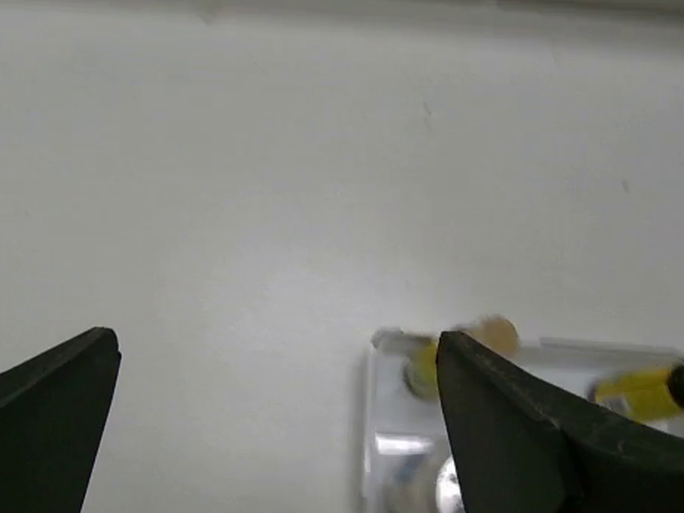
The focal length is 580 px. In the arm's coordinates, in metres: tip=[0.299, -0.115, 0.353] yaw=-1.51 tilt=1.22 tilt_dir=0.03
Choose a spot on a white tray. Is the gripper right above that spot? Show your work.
White tray: at (402, 422)
Going straight down, the gripper lands at: (262, 436)
Offset right in the image ≈ 0.116 m
Offset up in the image ≈ 0.011 m
Image right, in the arm's axes = (cos(yaw), sin(yaw)) = (cos(-1.51), sin(-1.51)) = (0.061, -0.998)
Image up, in the arm's axes = (-sin(yaw), cos(yaw)) = (0.998, 0.061)
Move = offset right × image right + offset up × image up = 0.116 × (0.061, -0.998) + 0.011 × (0.998, 0.061) = (0.018, -0.115) m
Goal = tip + move = (0.299, -0.115) + (0.018, -0.115) = (0.317, -0.230) m
Length of the move = √(0.018² + (-0.115)²) = 0.116 m
Lined up (within 0.02 m)? 0.116 ≥ 0.02, so no
